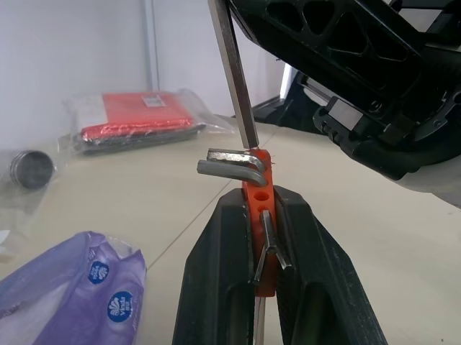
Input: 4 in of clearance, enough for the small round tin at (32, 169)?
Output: Yes.
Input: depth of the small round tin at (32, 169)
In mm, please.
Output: The depth is 426 mm.
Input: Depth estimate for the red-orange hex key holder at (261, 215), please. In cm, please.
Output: Around 7.7 cm.
